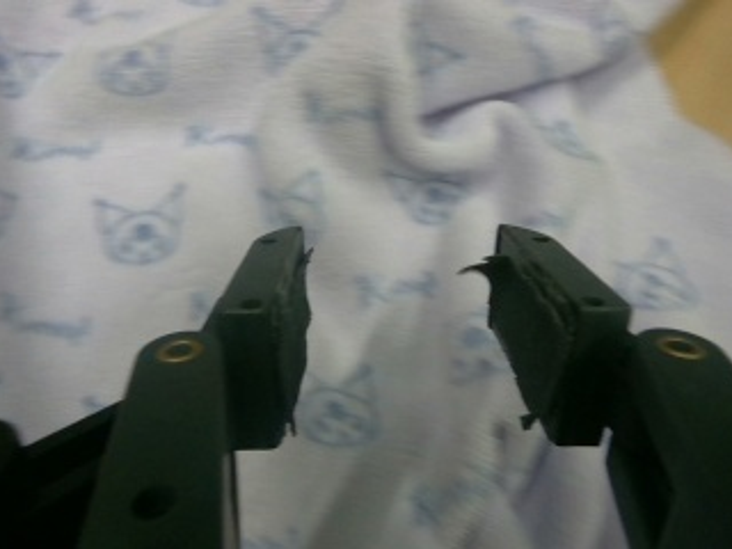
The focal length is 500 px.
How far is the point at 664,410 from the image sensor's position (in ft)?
0.198

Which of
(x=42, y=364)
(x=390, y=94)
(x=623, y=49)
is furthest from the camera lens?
(x=623, y=49)

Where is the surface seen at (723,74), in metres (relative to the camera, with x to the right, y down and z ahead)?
(0.145, -0.081, 0.199)

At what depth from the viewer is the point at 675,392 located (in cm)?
6.3

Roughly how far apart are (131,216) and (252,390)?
9.8 cm

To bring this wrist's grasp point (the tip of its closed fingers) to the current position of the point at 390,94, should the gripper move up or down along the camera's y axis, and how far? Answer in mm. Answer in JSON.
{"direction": "up", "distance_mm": 64}

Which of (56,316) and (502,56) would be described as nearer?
(56,316)

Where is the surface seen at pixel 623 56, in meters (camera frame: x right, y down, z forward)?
(0.101, -0.085, 0.193)

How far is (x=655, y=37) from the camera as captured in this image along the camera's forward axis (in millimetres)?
202

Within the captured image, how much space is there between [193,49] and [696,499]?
7.09 inches

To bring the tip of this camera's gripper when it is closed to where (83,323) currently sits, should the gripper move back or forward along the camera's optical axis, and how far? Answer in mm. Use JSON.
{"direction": "forward", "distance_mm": 28}

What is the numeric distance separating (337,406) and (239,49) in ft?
0.408

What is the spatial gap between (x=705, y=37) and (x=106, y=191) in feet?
0.793

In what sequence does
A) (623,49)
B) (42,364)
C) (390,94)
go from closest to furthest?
(42,364)
(390,94)
(623,49)

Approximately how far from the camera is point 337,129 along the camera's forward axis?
0.160m

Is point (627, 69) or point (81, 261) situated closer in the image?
point (81, 261)

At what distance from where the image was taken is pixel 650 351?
0.070m

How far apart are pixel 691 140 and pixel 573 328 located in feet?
0.508

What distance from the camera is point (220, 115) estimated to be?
6.57 inches

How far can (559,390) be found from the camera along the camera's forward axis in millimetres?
77

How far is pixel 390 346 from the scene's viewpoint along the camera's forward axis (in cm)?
14.8

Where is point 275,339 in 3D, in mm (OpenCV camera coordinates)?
(-14, 10, 78)

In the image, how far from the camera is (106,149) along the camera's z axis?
0.160 metres

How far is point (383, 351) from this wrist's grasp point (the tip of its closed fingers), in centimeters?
3.9

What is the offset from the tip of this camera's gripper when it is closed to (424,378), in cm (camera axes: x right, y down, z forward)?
(0.7, 2.4, 3.4)
